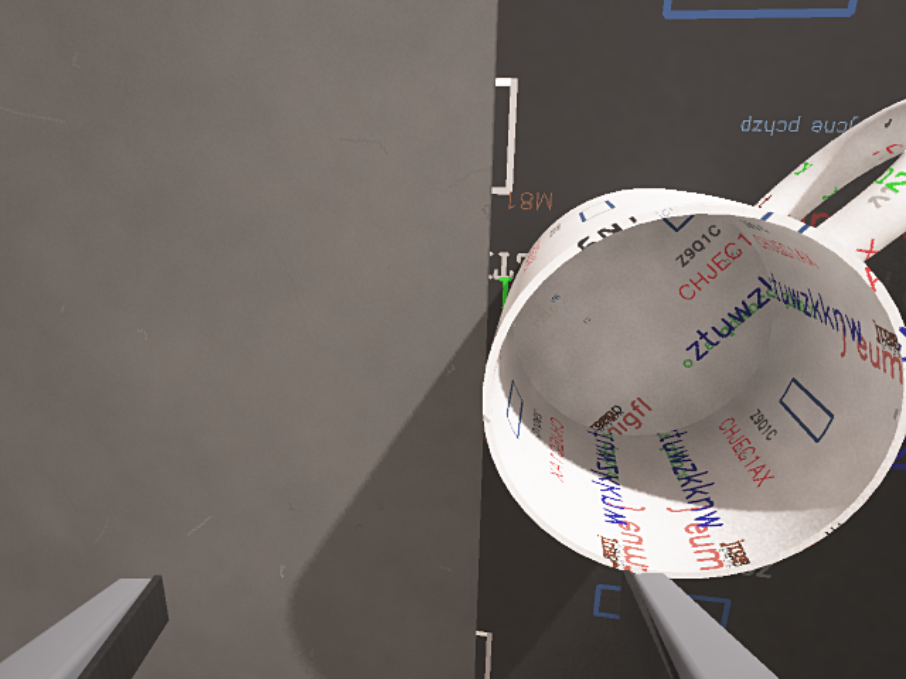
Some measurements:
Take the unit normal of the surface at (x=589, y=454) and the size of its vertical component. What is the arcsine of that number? 2°.
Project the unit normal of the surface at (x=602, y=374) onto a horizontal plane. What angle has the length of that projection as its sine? 0°.
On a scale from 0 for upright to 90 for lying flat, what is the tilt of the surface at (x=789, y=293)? 3°.
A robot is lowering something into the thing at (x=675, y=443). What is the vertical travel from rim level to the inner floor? 6 cm.
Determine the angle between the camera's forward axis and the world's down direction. 20°.
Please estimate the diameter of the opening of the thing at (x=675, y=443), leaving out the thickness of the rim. 7 cm.
